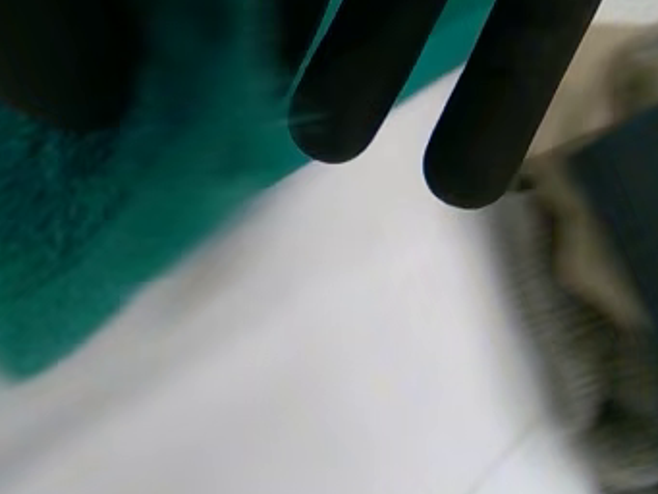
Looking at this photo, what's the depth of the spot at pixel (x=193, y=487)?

The spot at pixel (x=193, y=487) appears at a camera distance of 21.3 centimetres.

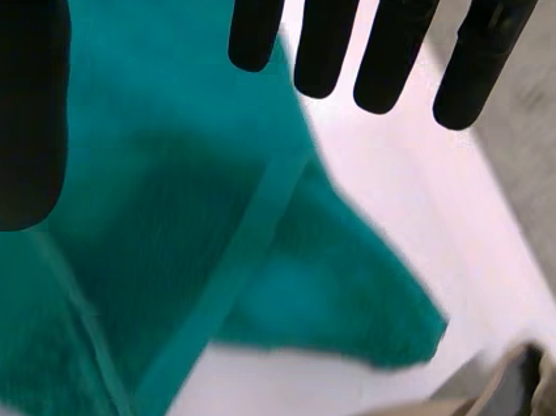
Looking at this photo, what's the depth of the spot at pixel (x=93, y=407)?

The spot at pixel (x=93, y=407) appears at a camera distance of 18.5 centimetres.

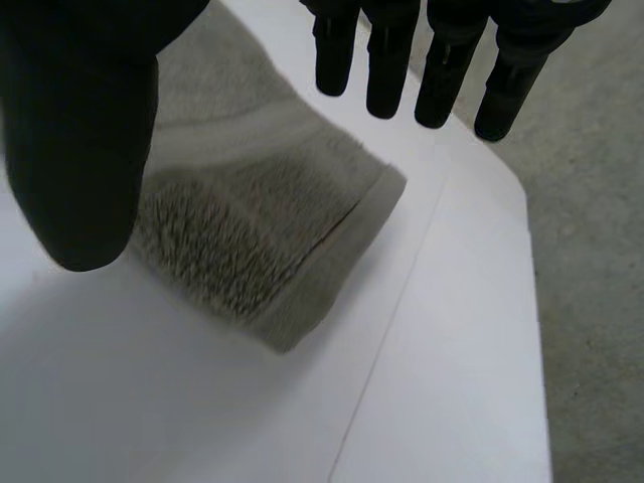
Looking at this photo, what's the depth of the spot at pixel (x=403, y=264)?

The spot at pixel (x=403, y=264) appears at a camera distance of 25.5 centimetres.

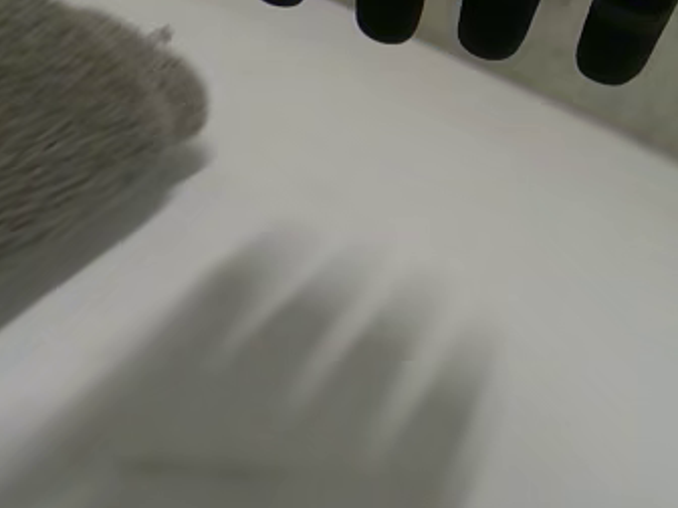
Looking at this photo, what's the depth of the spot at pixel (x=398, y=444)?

The spot at pixel (x=398, y=444) appears at a camera distance of 21.0 centimetres.

